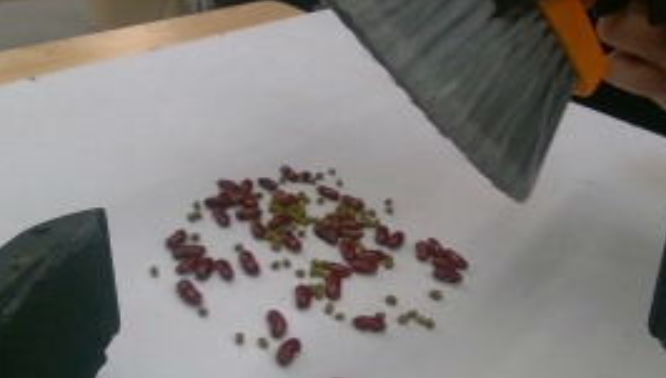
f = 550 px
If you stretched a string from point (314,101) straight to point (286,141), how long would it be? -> around 3.0 inches
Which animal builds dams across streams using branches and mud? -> The beaver.
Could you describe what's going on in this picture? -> Dark red beans and small green ones are scattered across a white surface. A brush with grey bristles and an orange part hangs above them at the upper right, near a hand. Dark gripper fingers show at the left and right edges.
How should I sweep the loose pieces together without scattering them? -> With slow, gentle strokes.
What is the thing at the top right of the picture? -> It's a brush with grey bristles and an orange part.
